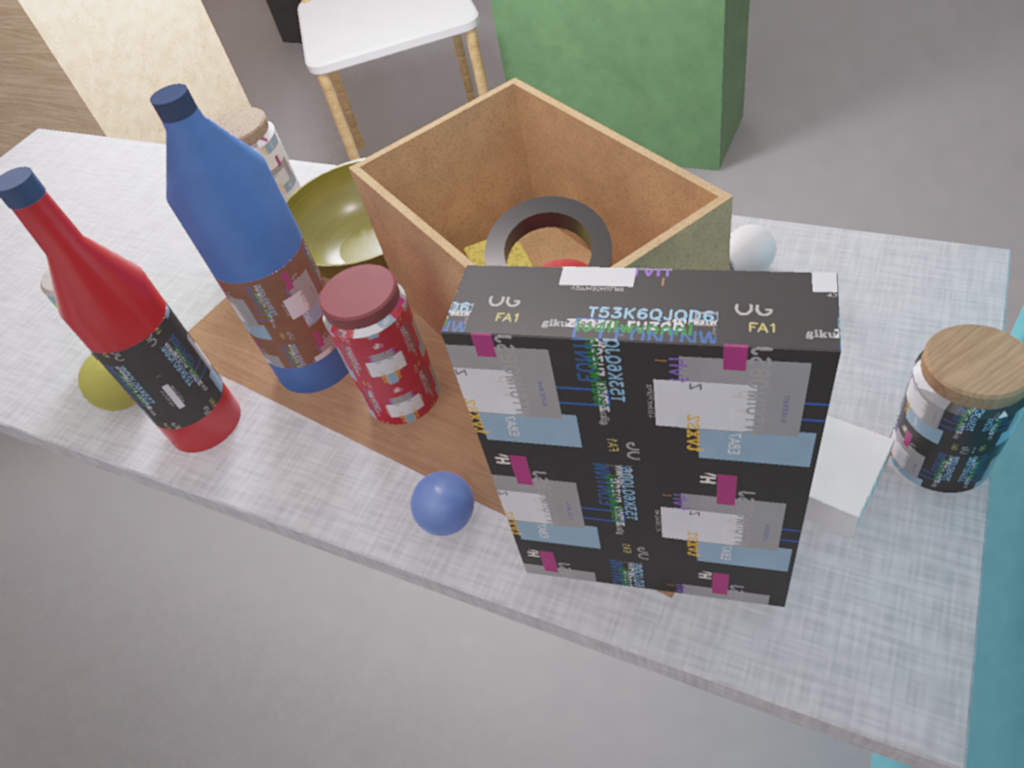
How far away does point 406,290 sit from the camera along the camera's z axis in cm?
82.3

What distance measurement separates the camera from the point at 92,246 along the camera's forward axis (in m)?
0.62

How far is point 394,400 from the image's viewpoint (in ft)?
2.32

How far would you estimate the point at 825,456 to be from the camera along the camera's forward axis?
0.60 meters

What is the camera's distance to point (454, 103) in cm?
252.5

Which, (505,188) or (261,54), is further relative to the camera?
(261,54)

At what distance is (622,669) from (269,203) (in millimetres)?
956

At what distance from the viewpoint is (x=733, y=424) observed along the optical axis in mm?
412

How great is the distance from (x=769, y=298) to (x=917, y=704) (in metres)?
0.32

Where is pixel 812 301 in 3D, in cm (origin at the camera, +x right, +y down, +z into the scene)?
(14.7, -4.0, 37.5)

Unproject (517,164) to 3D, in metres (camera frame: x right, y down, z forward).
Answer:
(0.006, -0.243, 0.849)

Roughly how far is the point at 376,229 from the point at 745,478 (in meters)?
0.48

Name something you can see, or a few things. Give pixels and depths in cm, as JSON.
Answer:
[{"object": "bottle", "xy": [125, 323], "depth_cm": 64.0}, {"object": "jar", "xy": [959, 408], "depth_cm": 52.8}]

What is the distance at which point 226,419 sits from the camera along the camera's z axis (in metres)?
0.77

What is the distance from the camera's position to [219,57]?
162.4 centimetres

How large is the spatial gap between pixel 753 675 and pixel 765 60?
7.430 feet

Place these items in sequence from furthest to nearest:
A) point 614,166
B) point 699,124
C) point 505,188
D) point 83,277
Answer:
point 699,124
point 505,188
point 614,166
point 83,277
